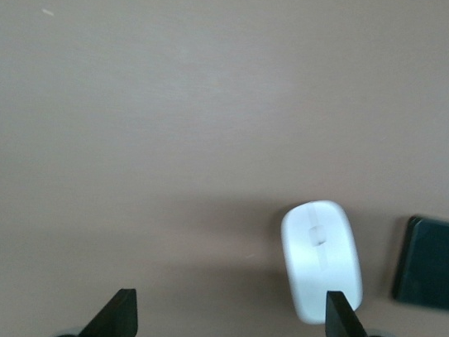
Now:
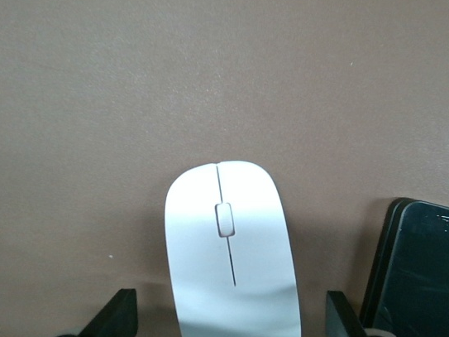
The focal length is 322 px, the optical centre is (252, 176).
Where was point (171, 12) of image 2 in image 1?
[276, 116]
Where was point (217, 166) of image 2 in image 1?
[310, 205]
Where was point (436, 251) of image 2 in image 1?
[437, 245]
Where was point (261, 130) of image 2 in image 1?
[331, 180]
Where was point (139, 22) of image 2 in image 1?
[258, 124]
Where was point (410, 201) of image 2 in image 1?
[421, 218]
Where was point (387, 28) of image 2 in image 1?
[405, 113]
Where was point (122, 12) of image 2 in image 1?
[249, 118]
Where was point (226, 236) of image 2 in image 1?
[318, 244]
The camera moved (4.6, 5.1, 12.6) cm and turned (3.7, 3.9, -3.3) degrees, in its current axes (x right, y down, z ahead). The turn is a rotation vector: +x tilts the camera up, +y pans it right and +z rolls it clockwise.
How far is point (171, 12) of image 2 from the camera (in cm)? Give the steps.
Match in image 1: (276, 116)
Lens distortion: small
With the camera's turn undone = (276, 116) rotated by (-3.7, -3.9, 3.3) degrees = (257, 138)
Disparity in y = 138 - 12 = 126 px
Pixels from centre = 138 - 176 = -38 px
Depth = (focal length · move down - pixels from centre · move ahead) / disparity = (322 · 5.1 - (-38) · 12.6) / 126 = (1642.2 - (-478.8)) / 126 = 2121 / 126 = 16.8 cm
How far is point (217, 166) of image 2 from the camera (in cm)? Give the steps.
Match in image 1: (310, 205)
Lens distortion: small
With the camera's turn undone = (310, 205) rotated by (-3.7, -3.9, 3.3) degrees = (286, 228)
Disparity in x = 286 - 217 = 69 px
Pixels from centre = 286 - 252 = 34 px
Depth = (focal length · move right - pixels from centre · move ahead) / disparity = (322 · 4.6 - 34 · 12.6) / 69 = (1481.2 - 428.4) / 69 = 1052.8 / 69 = 15.3 cm
